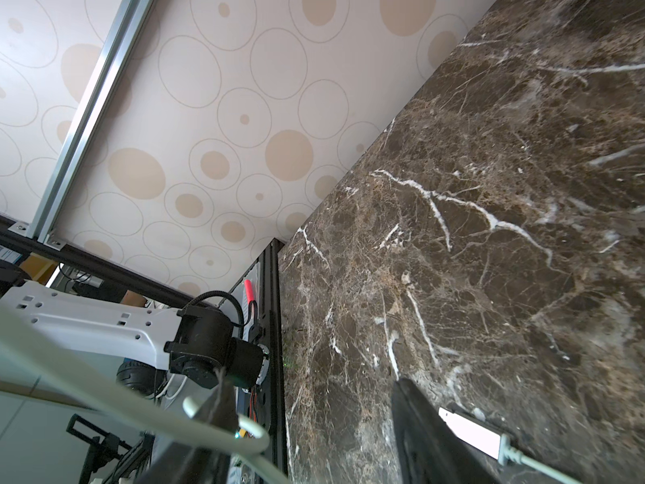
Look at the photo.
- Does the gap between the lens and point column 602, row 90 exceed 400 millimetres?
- no
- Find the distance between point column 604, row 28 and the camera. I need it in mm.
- 276 millimetres
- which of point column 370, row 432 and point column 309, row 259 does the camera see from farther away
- point column 309, row 259
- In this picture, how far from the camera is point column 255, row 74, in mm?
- 490 millimetres
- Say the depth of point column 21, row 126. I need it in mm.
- 473 millimetres
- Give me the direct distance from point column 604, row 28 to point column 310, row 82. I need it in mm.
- 395 millimetres
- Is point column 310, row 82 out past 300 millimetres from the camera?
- yes
